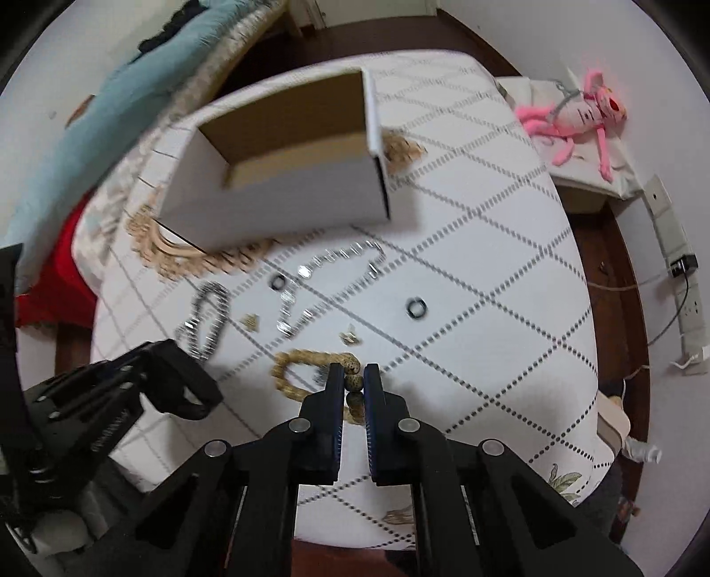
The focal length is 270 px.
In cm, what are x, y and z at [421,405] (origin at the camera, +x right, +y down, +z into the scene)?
(4.4, 6.7, 16.3)

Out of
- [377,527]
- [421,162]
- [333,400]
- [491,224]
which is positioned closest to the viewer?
[333,400]

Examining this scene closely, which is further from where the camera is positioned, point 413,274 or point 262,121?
point 262,121

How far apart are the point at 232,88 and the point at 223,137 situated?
142.2 centimetres

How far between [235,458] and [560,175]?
0.679 m

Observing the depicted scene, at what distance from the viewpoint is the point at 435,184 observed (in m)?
0.203

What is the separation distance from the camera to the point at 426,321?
17.7cm

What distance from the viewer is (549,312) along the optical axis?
0.518ft

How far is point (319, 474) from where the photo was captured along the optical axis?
64mm

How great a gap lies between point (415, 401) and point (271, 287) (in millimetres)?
135

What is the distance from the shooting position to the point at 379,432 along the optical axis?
7.6 centimetres

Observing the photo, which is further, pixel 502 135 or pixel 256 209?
pixel 502 135

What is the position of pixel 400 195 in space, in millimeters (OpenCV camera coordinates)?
(38, -85, 206)

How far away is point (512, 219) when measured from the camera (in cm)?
18.1

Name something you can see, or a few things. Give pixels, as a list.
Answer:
- wall power strip (679, 284)
- tan bead bracelet (302, 375)
- pink plush toy (577, 116)

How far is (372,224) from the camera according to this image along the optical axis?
204 mm

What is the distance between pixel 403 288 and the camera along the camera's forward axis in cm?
18.6

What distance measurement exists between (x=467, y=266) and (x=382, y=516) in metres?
0.186
